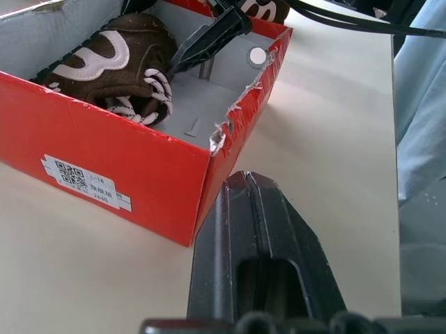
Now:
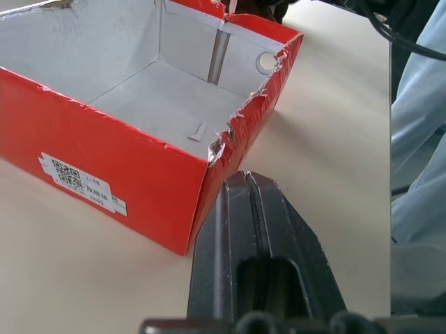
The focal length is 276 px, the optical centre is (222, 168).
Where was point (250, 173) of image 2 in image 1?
on the gripper
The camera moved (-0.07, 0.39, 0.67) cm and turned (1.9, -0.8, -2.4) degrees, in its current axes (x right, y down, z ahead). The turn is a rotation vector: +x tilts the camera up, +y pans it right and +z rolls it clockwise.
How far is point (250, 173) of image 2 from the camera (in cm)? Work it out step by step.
Match in image 1: it moves with the camera, so can't triangulate
Depth by eye ≈ 8.3 cm
